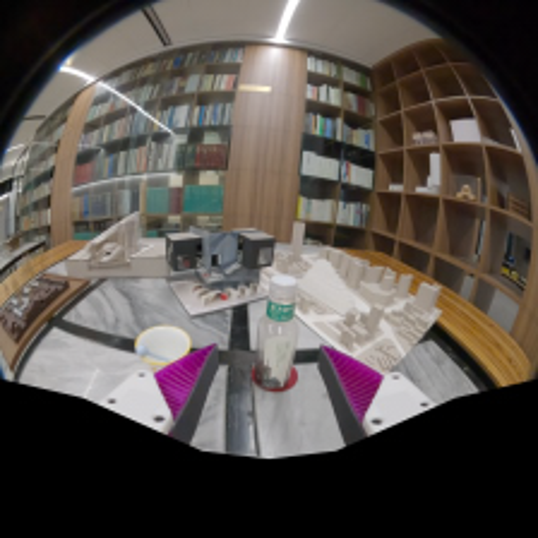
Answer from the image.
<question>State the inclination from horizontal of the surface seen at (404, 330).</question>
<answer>5 degrees.</answer>
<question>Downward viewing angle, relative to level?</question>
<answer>19 degrees.</answer>
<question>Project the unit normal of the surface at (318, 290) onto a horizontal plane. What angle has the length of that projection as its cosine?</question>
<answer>45 degrees.</answer>
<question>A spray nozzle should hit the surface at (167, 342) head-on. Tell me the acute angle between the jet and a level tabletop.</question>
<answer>83 degrees.</answer>
